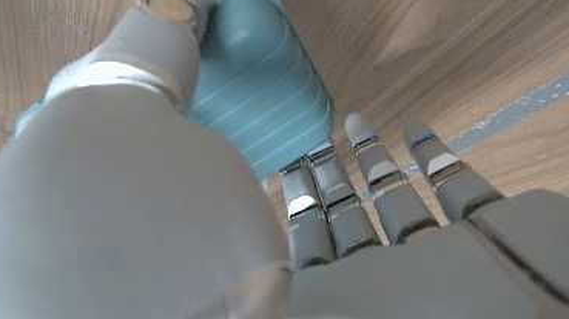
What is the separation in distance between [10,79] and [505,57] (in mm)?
529

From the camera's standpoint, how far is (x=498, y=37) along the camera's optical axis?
209mm

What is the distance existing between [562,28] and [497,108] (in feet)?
0.22

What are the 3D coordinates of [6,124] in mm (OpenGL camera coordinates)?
(-403, 47, -547)

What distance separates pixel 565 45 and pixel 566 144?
87 mm

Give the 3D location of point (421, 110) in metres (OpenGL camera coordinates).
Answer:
(0.113, 0.037, -0.271)

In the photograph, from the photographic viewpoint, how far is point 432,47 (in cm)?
22.8

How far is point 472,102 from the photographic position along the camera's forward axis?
0.25 m

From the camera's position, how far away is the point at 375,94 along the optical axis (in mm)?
275

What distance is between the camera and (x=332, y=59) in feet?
0.87

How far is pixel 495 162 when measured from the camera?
285mm

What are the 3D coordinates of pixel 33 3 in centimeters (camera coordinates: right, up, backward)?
(-22.3, 12.8, -33.2)

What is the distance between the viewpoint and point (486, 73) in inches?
9.01

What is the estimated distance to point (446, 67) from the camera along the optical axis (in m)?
0.24

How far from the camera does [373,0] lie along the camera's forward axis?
0.22 m
